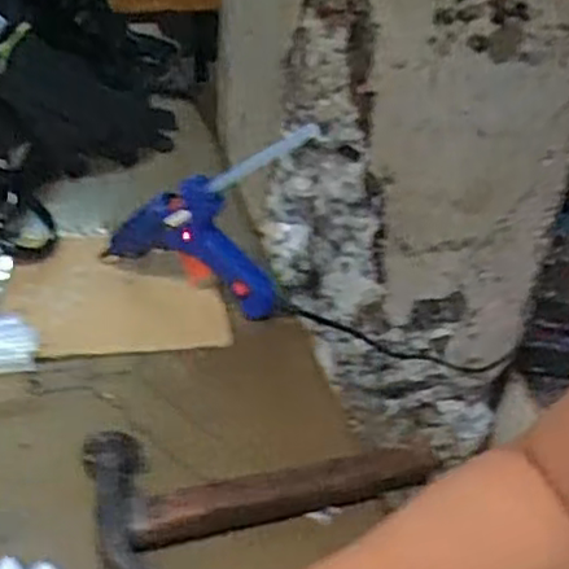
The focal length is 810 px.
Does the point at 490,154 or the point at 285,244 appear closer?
the point at 490,154

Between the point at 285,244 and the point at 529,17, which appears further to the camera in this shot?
the point at 285,244

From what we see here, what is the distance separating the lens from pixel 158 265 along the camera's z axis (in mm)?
622

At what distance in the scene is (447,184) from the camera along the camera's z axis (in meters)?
0.60

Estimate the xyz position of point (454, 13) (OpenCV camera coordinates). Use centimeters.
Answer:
(10.6, -17.0, 53.7)

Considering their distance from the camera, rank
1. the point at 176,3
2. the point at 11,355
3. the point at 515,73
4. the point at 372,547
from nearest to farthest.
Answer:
the point at 372,547
the point at 11,355
the point at 515,73
the point at 176,3

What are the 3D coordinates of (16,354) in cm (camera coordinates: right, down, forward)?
(-17.6, 4.6, 51.8)

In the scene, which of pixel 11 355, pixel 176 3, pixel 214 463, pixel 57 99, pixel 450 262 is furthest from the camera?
pixel 176 3

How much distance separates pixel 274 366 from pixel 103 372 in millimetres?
114

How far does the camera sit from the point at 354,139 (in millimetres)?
573

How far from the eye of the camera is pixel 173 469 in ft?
1.48

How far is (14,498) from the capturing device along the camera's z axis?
43.0 cm

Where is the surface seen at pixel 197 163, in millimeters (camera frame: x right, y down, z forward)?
(-88, -120, 819)

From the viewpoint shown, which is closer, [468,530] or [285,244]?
[468,530]

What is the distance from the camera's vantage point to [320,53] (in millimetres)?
538

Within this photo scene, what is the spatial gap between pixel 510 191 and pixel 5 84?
1.667ft

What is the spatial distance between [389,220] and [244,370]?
0.16m

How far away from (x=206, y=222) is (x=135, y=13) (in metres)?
0.79

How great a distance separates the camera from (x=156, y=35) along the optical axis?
1175mm

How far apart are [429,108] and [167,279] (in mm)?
225

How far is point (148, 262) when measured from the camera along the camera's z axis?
62.0 centimetres

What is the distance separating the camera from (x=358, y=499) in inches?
17.27

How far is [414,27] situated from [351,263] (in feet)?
0.61
